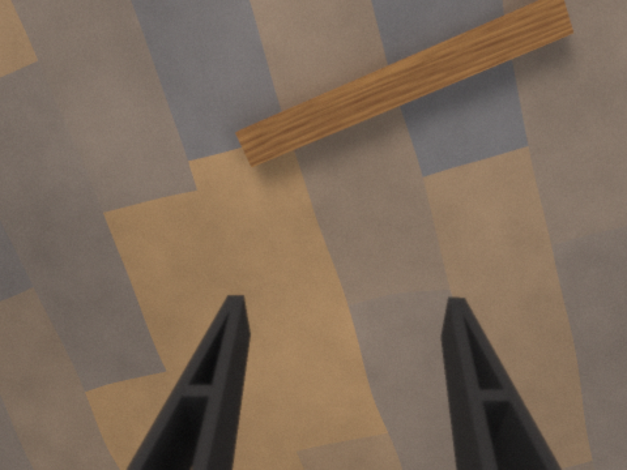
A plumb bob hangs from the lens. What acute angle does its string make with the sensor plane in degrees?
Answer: 71 deg
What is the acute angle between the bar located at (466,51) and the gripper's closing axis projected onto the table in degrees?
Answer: 23 deg
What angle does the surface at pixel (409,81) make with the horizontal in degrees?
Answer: 0 deg
